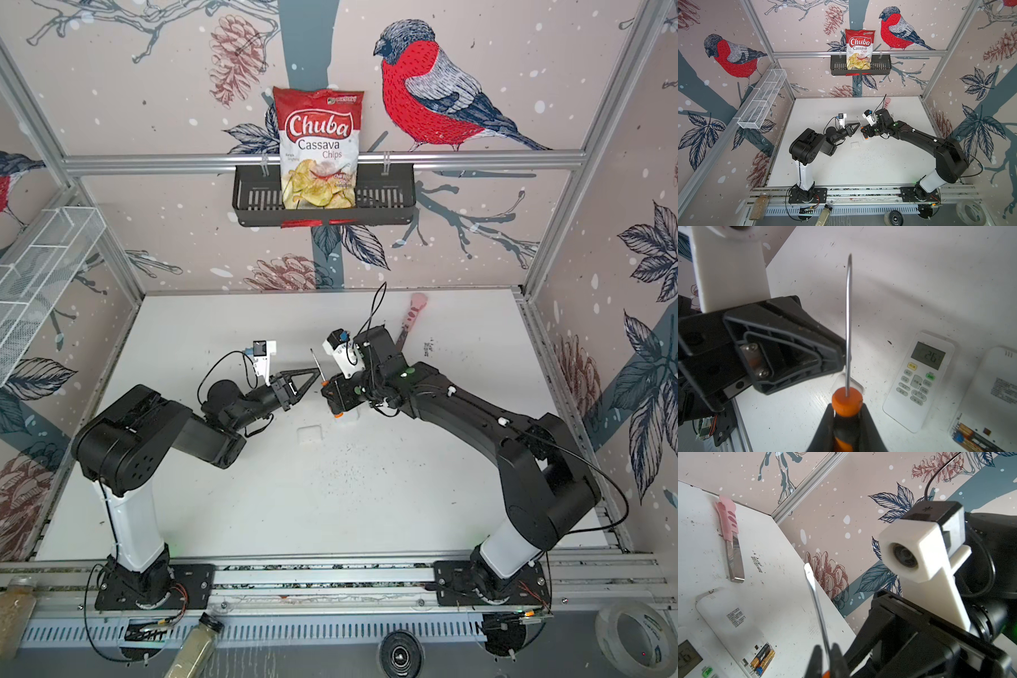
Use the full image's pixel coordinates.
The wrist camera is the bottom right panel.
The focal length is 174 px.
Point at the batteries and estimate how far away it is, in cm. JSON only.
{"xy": [762, 659], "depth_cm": 25.0}
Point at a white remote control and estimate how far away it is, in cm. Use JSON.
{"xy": [731, 623], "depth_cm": 24.2}
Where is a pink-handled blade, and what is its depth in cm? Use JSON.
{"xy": [730, 545], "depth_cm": 35.9}
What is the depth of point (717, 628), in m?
0.23
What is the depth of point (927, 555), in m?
0.10
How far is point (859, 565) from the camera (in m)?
0.70
